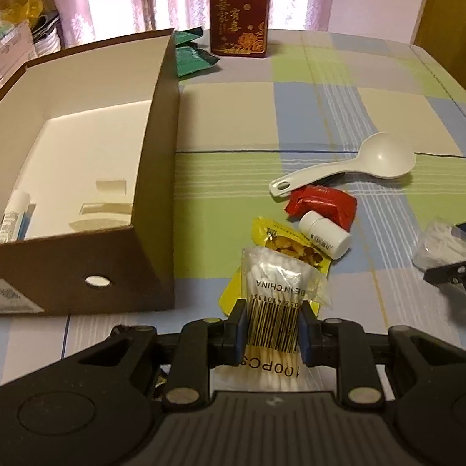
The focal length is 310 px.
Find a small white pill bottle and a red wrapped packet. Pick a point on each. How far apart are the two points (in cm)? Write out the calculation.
Small white pill bottle: at (324, 234), depth ≈ 27.6 cm
Red wrapped packet: at (322, 205), depth ≈ 29.8 cm
Difference in the image plane ≈ 2.7 cm
Depth difference = 29.8 - 27.6 = 2.2 cm
Total distance = sqrt(difference in the image plane^2 + depth difference^2) = sqrt(2.7^2 + 2.2^2) = 3.5 cm
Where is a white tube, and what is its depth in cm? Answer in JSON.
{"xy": [13, 216], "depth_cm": 25.9}
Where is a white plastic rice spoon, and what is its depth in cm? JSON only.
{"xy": [346, 166], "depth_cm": 34.1}
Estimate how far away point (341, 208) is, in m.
0.30
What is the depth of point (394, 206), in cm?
33.6
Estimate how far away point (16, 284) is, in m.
0.17
